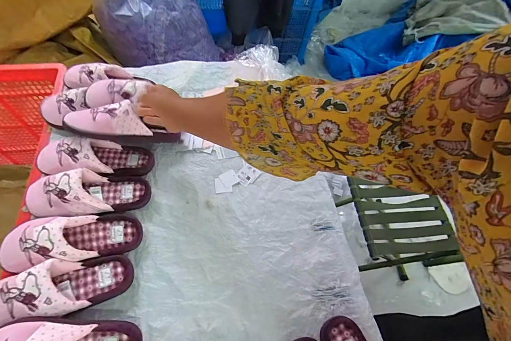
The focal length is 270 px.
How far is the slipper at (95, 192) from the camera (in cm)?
56.4
